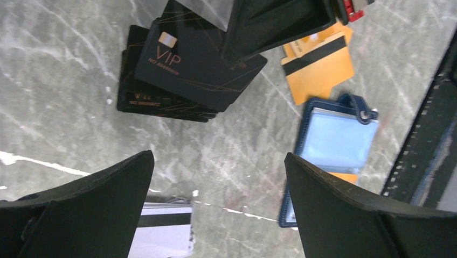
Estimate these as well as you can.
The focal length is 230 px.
### The black VIP card @ 181,65 vs. the card holder @ 338,126: which is closer to the gripper fingertips?
black VIP card

### Getting the orange-gold card @ 316,71 to the black VIP card @ 181,65 means moving it which way on screen, right or left?
left

### Which vertical direction in the frame gets the orange-gold card @ 316,71 over to the card holder @ 338,126?
down

